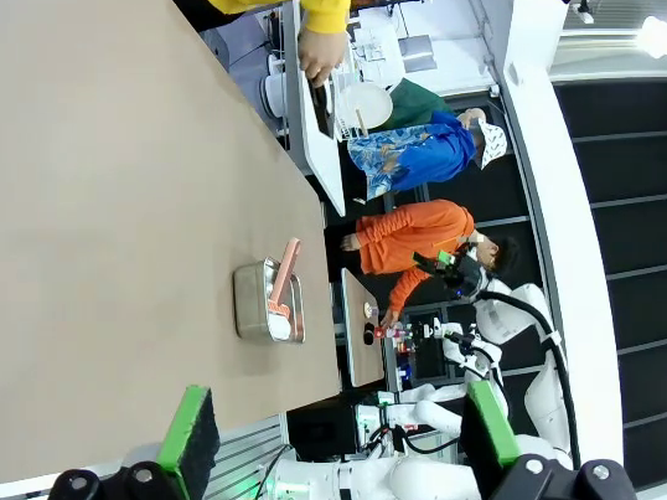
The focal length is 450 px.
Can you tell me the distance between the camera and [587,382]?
4057 mm

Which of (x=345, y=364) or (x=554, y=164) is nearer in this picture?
(x=345, y=364)

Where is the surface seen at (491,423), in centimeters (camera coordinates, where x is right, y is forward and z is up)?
(4.7, 12.0, -5.1)

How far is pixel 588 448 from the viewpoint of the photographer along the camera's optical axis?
3.864 metres

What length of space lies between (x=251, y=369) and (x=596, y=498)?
0.624 metres

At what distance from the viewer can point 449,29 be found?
16.521ft

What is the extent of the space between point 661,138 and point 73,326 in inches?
238.48

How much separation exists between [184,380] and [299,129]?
44.76 inches

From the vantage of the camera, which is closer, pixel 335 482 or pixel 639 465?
pixel 335 482

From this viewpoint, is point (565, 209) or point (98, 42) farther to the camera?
point (565, 209)

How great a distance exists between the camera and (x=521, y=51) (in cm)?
458.9

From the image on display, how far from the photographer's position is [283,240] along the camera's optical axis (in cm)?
94.5

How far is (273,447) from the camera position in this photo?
1.034 metres

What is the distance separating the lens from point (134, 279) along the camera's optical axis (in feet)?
1.369

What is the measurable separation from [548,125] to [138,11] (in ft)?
17.365

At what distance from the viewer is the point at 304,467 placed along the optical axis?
39.74 inches

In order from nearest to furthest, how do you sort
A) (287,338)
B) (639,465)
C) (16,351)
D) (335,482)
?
(16,351), (287,338), (335,482), (639,465)

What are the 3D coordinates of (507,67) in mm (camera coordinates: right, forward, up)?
(2109, 4906, 2233)

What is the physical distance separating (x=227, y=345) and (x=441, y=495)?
64.1cm

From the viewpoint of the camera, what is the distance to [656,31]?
2494mm

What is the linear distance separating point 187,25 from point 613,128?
5515 millimetres

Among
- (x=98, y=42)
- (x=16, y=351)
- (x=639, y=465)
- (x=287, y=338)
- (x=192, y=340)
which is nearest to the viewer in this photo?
(x=16, y=351)

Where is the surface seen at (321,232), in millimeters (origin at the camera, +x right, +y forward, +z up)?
(-35, 1338, 52)
